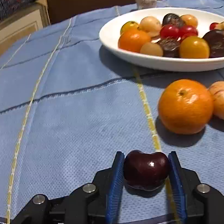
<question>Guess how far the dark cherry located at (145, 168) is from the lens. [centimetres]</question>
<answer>10.4 centimetres</answer>
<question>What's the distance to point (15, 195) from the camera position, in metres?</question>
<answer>0.136 metres</answer>
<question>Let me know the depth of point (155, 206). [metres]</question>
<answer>0.107 metres</answer>
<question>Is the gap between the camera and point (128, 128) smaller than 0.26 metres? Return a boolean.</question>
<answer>true</answer>
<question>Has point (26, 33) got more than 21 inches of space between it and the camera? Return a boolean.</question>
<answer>true</answer>
